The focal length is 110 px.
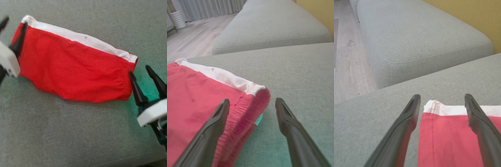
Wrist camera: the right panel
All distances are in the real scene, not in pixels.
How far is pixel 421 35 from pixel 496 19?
0.41 m

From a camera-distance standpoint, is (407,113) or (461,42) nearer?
(407,113)

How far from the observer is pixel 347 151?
165 mm

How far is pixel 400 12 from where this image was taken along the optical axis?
674 mm

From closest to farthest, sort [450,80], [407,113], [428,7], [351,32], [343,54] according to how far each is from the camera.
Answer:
[407,113]
[450,80]
[428,7]
[343,54]
[351,32]

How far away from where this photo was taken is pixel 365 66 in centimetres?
94.4

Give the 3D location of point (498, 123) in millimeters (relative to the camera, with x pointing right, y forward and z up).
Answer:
(120, 145, -59)

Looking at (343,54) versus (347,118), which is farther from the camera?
(343,54)

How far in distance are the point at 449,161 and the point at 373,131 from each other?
11.8cm

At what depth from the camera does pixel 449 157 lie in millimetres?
128

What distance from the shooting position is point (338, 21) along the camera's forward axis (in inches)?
66.43

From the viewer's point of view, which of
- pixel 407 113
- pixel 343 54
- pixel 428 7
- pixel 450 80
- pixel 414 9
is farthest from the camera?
pixel 343 54

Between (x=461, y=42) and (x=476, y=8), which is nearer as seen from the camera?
(x=461, y=42)

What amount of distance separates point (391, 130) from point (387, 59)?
0.36 m

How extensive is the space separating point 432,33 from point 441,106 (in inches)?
15.41

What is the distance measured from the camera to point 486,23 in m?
0.57

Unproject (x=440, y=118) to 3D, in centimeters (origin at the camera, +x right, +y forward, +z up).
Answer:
(3.6, 17.0, -5.3)

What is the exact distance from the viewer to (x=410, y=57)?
400 mm

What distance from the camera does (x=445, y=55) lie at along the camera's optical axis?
42.8 cm

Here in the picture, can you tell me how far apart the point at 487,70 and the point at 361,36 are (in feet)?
4.43

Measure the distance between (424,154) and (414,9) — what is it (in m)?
0.81

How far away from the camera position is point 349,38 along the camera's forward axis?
1.30m

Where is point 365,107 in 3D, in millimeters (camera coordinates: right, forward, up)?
(-94, 228, -44)
